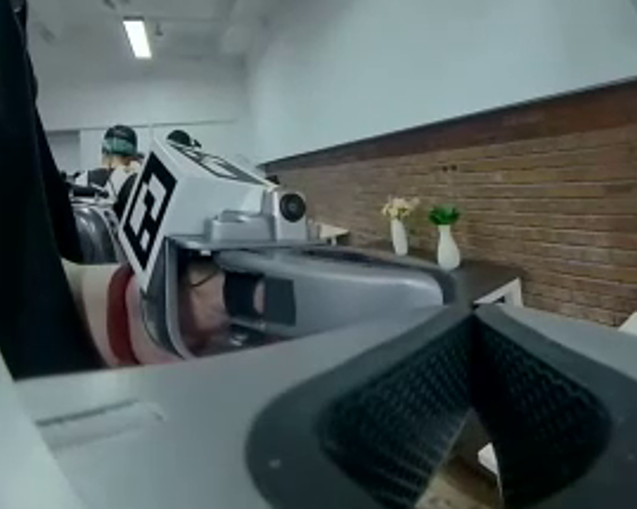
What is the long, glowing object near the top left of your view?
It is a ceiling light.

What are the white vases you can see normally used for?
They are normally used for holding flowers or plants.

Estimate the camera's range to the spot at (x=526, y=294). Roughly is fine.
1195 millimeters

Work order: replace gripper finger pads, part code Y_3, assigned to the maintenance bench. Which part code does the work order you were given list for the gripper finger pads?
Part code Y_3

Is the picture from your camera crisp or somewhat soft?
It is somewhat soft and blurry, with little fine detail.

